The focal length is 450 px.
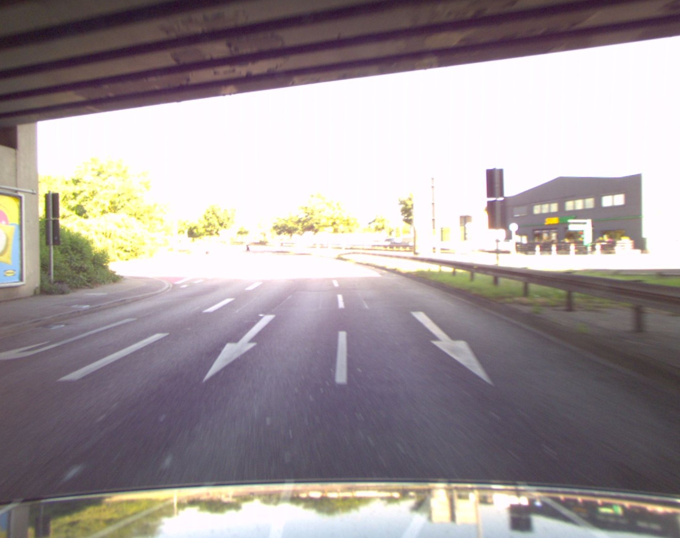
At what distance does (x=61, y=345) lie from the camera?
790 cm

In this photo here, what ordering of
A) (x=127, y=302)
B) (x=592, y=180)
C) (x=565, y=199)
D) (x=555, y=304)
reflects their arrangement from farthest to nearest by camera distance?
(x=565, y=199), (x=592, y=180), (x=127, y=302), (x=555, y=304)

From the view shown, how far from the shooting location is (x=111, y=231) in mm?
47938

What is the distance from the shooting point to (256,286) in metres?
18.8

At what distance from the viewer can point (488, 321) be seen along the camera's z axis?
9587mm

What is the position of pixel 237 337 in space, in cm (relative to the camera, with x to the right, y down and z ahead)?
(-197, 127, 834)

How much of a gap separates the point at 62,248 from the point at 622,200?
4777cm

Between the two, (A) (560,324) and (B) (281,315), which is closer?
(A) (560,324)

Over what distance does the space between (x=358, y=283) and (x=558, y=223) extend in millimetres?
41186

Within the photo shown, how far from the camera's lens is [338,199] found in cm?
5735

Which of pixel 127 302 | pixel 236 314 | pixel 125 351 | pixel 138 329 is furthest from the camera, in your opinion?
pixel 127 302

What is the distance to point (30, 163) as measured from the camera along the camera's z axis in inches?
507

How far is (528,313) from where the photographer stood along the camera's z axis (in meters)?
9.49

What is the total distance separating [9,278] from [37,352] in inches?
250

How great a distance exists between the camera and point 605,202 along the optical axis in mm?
47694

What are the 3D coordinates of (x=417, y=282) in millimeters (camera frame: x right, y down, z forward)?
(2902, 484, 18379)

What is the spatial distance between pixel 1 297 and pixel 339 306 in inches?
376

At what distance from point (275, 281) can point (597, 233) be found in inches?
1558

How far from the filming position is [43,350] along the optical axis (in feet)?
24.6

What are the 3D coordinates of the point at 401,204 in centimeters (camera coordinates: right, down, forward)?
(760, -844, 6017)

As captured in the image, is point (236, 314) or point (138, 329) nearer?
point (138, 329)

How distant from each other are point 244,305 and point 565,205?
47905mm

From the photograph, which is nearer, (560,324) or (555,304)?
(560,324)
